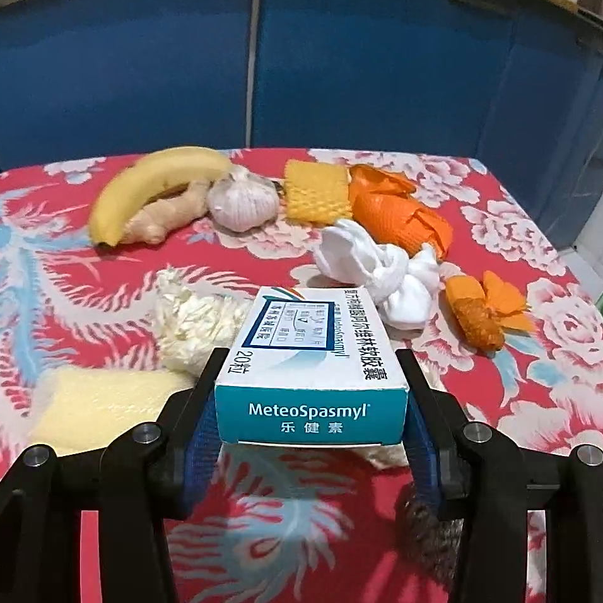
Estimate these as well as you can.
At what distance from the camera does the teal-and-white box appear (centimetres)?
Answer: 9.6 cm
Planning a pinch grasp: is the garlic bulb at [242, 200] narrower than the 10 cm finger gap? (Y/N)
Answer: Y
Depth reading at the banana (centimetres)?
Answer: 30.1 cm
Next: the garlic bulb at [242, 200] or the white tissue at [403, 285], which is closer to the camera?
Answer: the white tissue
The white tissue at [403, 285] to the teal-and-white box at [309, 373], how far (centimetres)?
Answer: 14.6 cm
